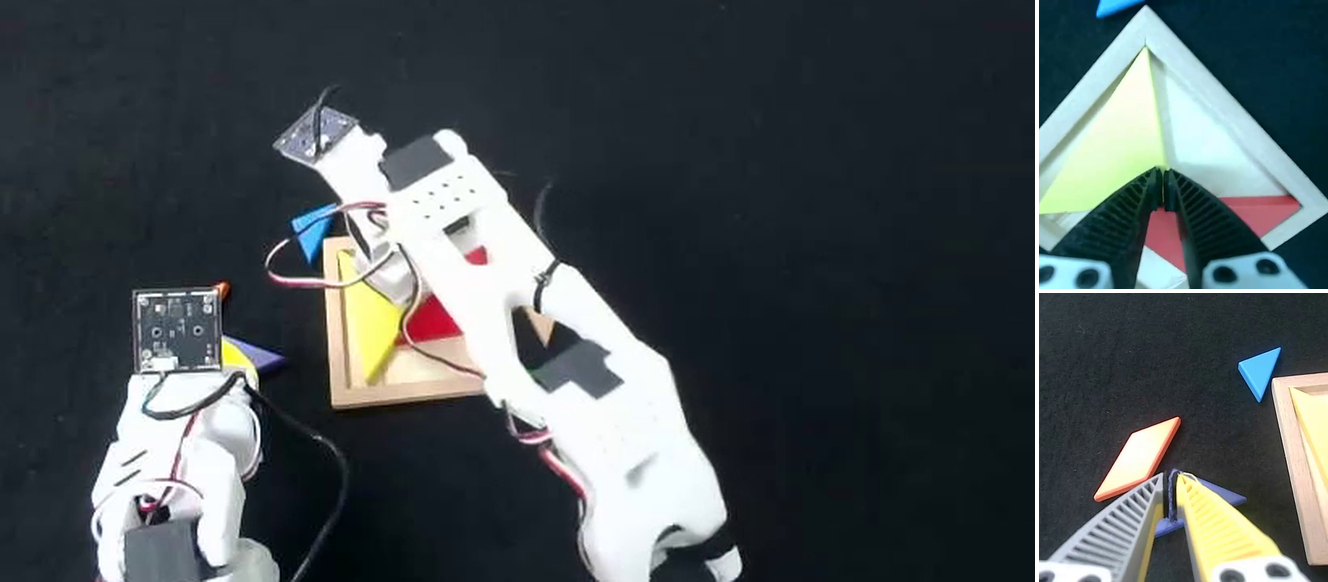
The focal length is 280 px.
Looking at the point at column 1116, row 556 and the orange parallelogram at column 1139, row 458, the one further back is the orange parallelogram at column 1139, row 458.
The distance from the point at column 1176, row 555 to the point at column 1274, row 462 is 8.1 centimeters.
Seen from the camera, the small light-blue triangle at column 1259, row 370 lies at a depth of 20.3 centimeters.
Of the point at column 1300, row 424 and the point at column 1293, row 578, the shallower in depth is the point at column 1293, row 578.
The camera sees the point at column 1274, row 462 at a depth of 17.8 centimeters.
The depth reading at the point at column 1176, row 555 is 16.3 centimeters.
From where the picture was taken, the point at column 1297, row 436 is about 17.7 centimeters away.
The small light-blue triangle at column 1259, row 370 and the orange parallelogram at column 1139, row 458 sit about 10.5 centimeters from each other.
